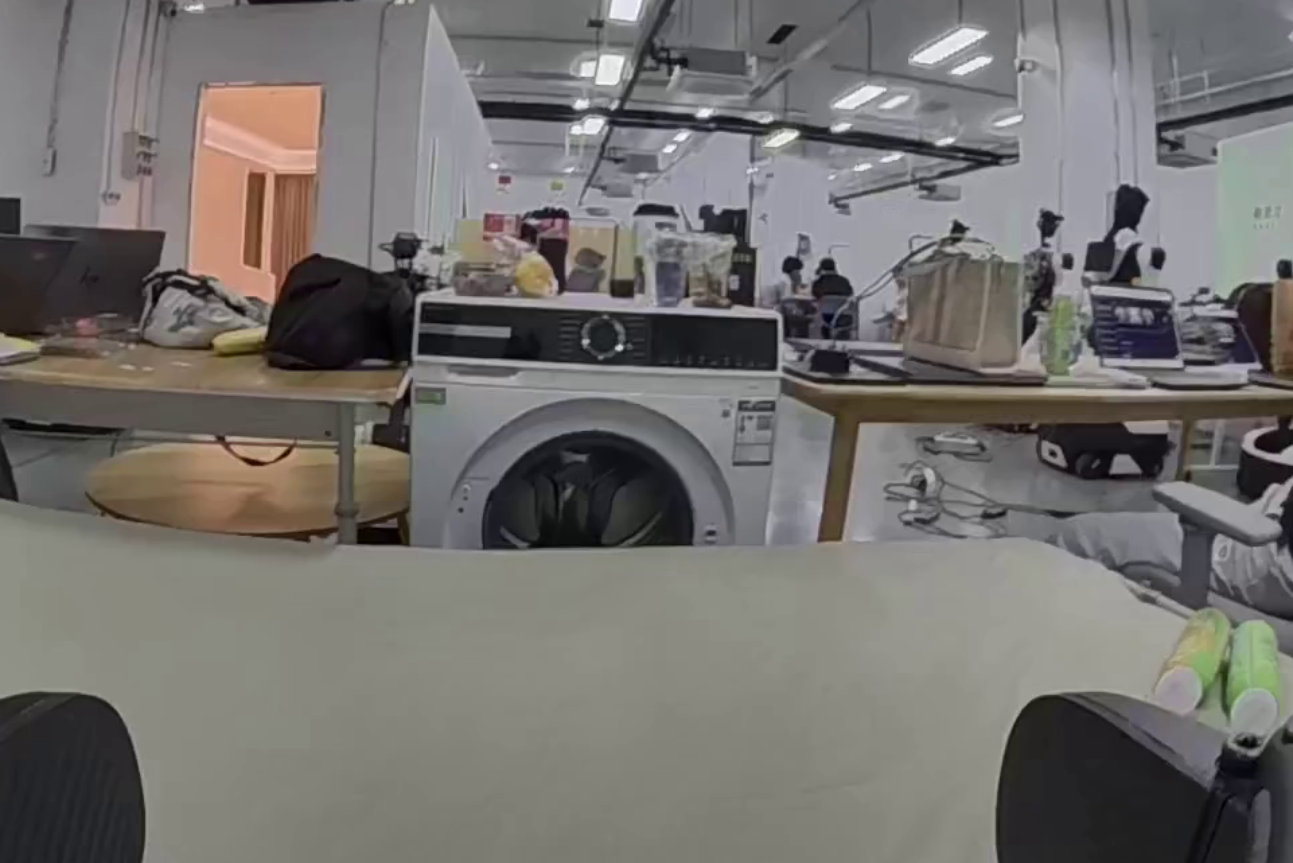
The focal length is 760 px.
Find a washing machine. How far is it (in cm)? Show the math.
Pixel: (583, 418)
Edges: (411, 420), (775, 424)
Apparent size = √((775 - 411)² + (424 - 420)²) = 364 px
True size ≈ 57.6 cm
Depth = focal length × true size / apparent size = 760 × 57.6 / 364 = 120.3 cm
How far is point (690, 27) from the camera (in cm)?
801.4
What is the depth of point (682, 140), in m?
7.802
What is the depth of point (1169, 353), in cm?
144.1
